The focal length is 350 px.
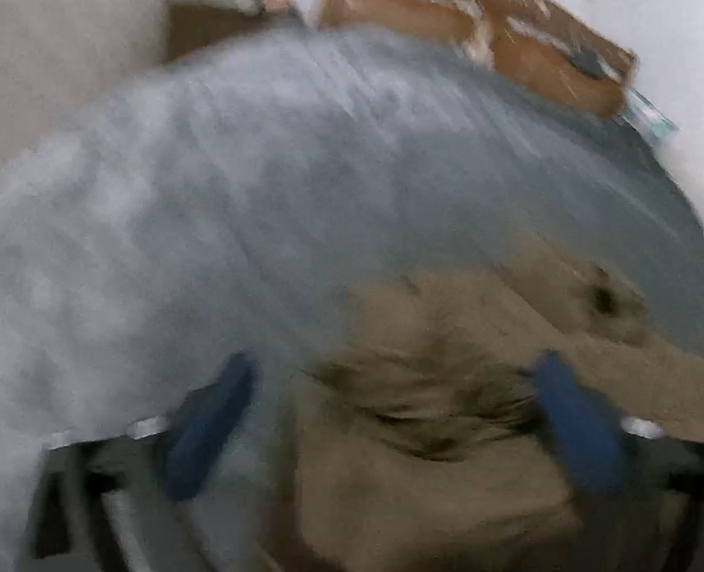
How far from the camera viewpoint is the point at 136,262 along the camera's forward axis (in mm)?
259

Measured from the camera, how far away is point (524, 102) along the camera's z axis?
1.143 metres

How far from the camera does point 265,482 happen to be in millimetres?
182

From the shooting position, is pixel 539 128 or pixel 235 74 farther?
pixel 539 128

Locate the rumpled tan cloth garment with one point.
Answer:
(451, 408)

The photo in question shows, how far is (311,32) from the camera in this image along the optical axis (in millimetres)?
1149

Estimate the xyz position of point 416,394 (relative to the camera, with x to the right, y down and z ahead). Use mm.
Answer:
(43, 75, 232)

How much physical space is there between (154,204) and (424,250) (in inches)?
11.46

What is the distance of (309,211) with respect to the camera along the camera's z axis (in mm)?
369

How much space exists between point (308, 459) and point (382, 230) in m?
0.259

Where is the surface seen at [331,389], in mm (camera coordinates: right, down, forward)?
(-15, 72, 240)

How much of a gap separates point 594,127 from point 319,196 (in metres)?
1.572

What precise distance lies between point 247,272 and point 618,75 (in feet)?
7.372

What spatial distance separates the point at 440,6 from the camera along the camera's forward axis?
4.278ft

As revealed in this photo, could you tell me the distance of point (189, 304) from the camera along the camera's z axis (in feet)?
0.823

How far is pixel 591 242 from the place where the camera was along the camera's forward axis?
514 millimetres

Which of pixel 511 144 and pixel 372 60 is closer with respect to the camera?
pixel 511 144

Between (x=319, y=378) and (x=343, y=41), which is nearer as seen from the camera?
(x=319, y=378)
